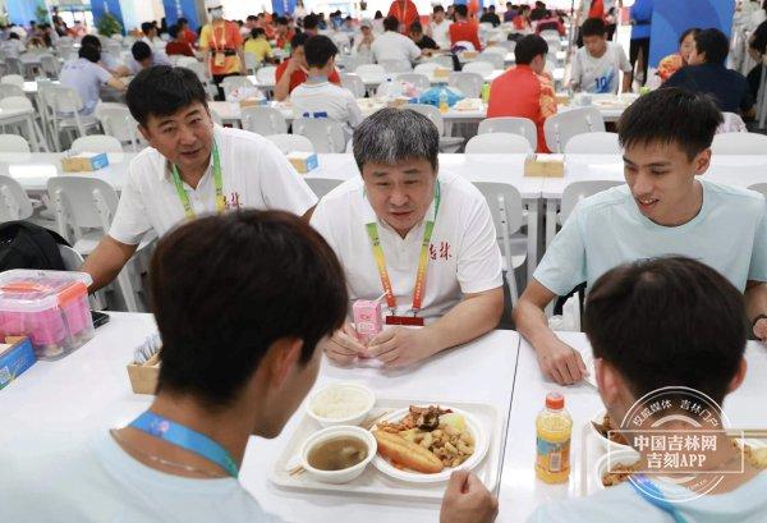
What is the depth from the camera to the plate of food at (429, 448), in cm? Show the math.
Edge pixels: (376, 442), (487, 442)
Real size across the line of sight ≈ 24.1 cm
Apparent size = 487 − 376 = 111 px
Focal length ≈ 620 px
Depth = focal length × real size / apparent size = 620 × 24.1 / 111 = 134.6 cm
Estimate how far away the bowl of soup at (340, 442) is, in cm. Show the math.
Edge pixels: (300, 453), (376, 453)
Real size across the line of sight ≈ 16.2 cm
Apparent size = 376 − 300 = 76 px
Depth = focal length × real size / apparent size = 620 × 16.2 / 76 = 132.2 cm
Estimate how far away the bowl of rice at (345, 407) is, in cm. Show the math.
Edge pixels: (306, 405), (375, 401)
Real size across the line of sight ≈ 16.8 cm
Apparent size = √((375 − 306)² + (405 − 401)²) = 69 px
Depth = focal length × real size / apparent size = 620 × 16.8 / 69 = 151.0 cm
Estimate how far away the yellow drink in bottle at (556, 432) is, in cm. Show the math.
Edge pixels: (554, 391), (553, 484)
Real size across the line of sight ≈ 18.2 cm
Apparent size = √((554 − 553)² + (484 − 391)²) = 93 px
Depth = focal length × real size / apparent size = 620 × 18.2 / 93 = 121.3 cm
